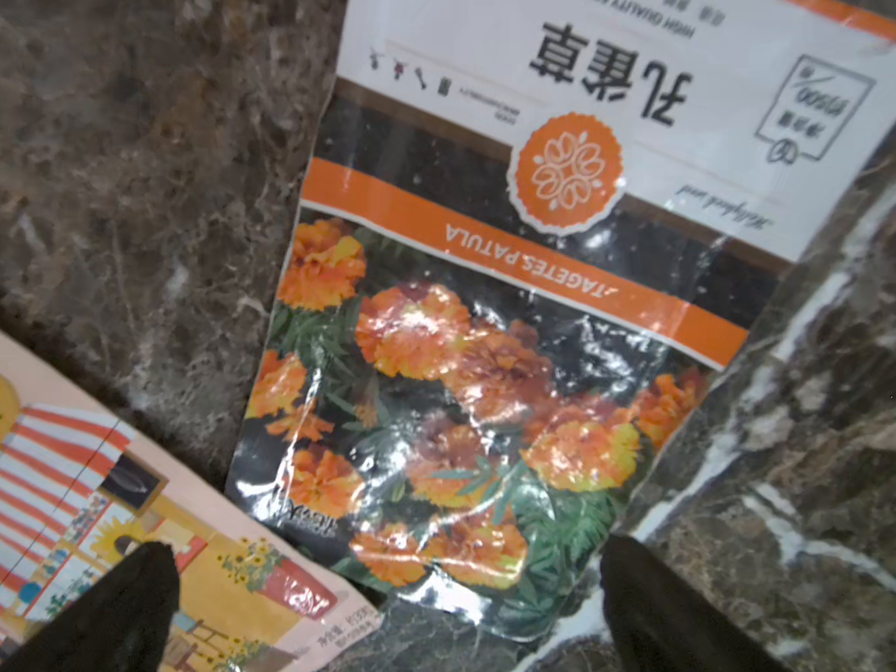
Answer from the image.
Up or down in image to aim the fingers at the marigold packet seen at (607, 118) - up
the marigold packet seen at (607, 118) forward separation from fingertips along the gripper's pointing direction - 4.2 centimeters
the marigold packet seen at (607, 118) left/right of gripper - right
